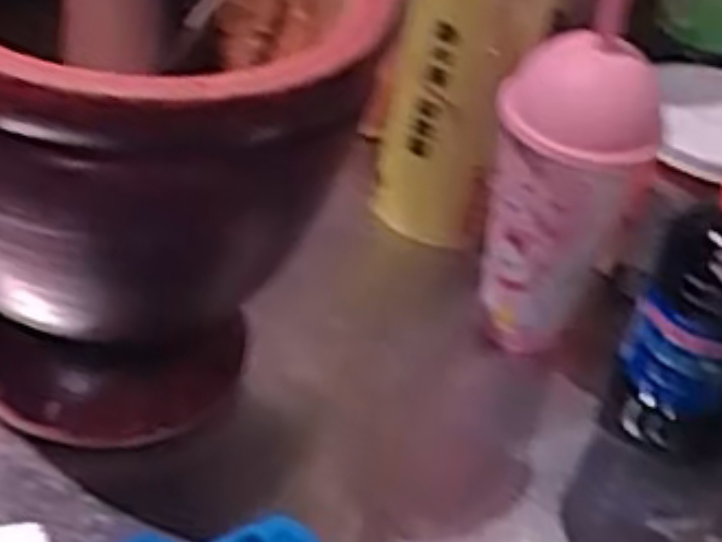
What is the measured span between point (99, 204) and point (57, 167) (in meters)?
0.024

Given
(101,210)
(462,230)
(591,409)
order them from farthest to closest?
(462,230) > (591,409) > (101,210)

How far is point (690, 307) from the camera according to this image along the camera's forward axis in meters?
0.668

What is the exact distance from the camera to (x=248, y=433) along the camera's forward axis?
0.710 m

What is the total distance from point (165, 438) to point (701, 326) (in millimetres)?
278

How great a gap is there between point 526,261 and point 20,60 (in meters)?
0.345

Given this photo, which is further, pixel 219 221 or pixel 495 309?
pixel 495 309

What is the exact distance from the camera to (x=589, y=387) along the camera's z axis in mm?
750

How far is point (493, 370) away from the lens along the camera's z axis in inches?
30.30

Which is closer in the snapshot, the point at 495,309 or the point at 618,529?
the point at 618,529

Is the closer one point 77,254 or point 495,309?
point 77,254

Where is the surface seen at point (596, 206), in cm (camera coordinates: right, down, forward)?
(12.1, -3.3, 66.9)

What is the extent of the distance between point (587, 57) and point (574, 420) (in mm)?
207

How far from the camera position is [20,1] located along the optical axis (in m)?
0.630

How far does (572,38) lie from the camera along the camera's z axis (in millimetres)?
658

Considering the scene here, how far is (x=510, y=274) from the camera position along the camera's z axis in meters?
0.737

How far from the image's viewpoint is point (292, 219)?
1.788ft

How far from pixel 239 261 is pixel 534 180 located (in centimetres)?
19.6

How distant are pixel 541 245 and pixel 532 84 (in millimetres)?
89

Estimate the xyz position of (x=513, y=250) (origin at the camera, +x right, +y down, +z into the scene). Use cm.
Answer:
(8.5, -1.2, 72.7)

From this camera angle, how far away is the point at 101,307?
57.7 cm

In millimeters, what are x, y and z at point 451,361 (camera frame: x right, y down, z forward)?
(54, 54, 775)

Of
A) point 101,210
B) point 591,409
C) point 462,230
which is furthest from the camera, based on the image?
point 462,230
